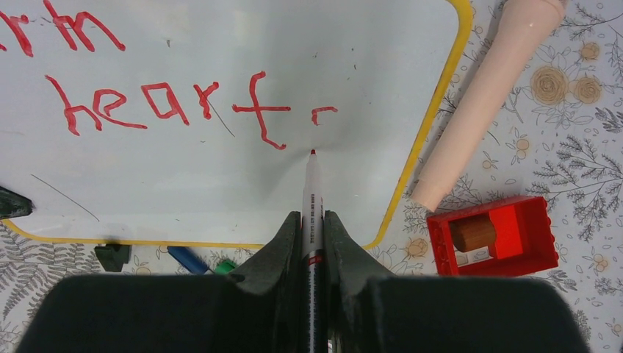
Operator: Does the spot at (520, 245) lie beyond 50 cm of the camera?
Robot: nope
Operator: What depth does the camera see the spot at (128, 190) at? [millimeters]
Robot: About 220 mm from the camera.
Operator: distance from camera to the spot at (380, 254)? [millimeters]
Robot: Roughly 306 mm.
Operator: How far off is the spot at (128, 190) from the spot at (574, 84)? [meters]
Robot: The distance is about 0.419 m.
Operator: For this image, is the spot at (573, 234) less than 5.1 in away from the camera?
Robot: nope
